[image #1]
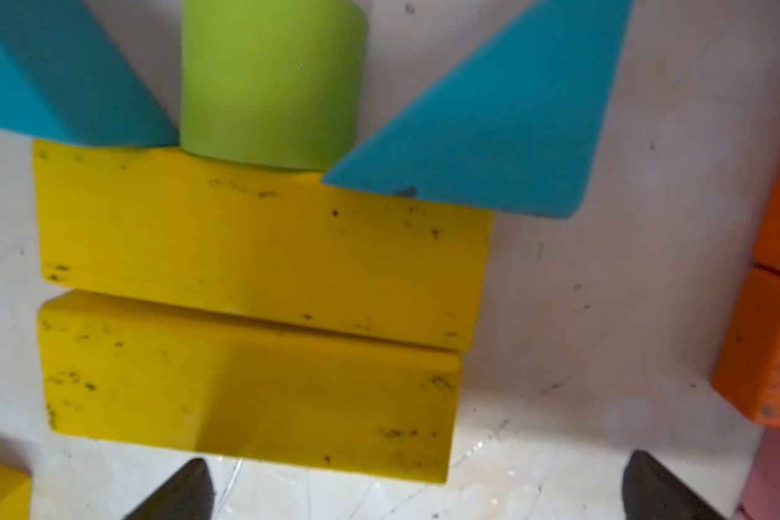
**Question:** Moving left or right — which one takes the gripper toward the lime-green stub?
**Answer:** Left.

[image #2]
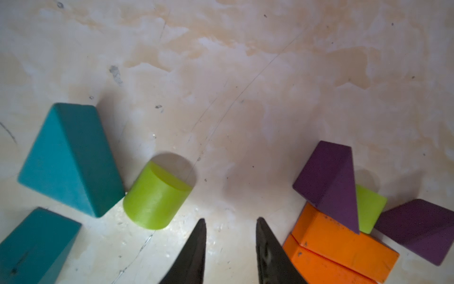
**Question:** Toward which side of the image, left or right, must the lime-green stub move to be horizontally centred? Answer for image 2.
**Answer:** Left.

